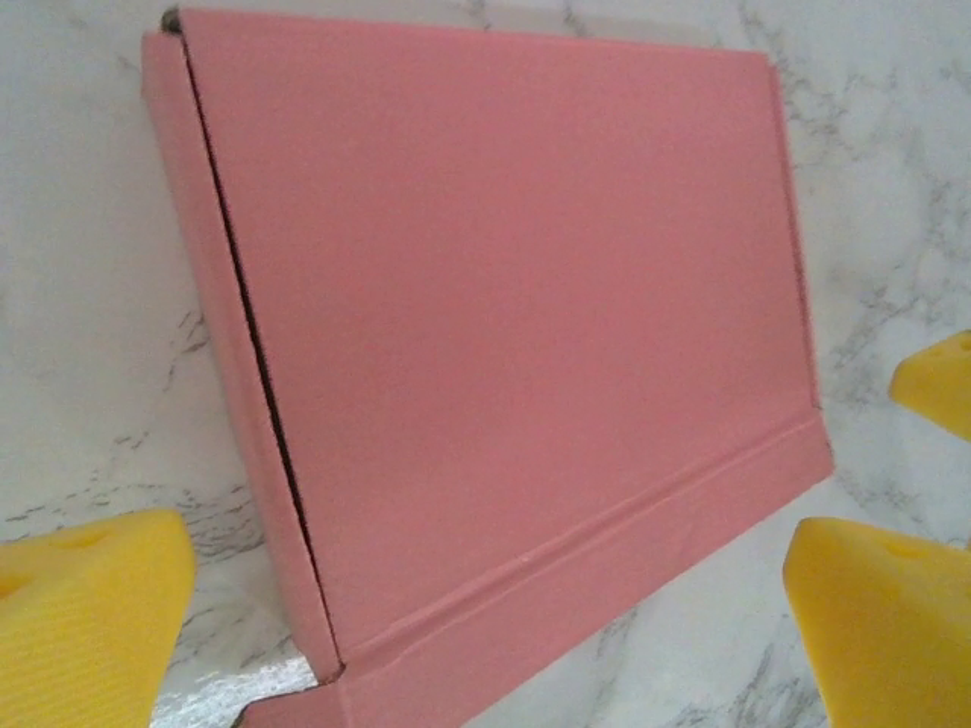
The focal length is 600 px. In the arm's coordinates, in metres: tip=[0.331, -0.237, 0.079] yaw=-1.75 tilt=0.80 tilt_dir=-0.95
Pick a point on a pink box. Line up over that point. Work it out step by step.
Pink box: pixel (496, 261)
Where the gripper would land: (383, 502)
Error right in the image ~ 0.029 m
Error up in the image ~ 0.055 m
Image right, in the arm's axes = (cos(yaw), sin(yaw)) = (cos(-1.75), sin(-1.75)) = (-0.178, -0.984)
Image up, in the arm's axes = (-sin(yaw), cos(yaw)) = (0.984, -0.178)
Move = error right * image right + error up * image up = 0.029 * (-0.178, -0.984) + 0.055 * (0.984, -0.178) = (0.049, -0.038) m
Target = tip + move = (0.331, -0.237) + (0.049, -0.038) = (0.380, -0.275) m
Distance to move = sqrt(0.049**2 + (-0.038)**2) = 0.062 m
Lined up before the move (within 0.02 m)? 0.062 >= 0.02, so no
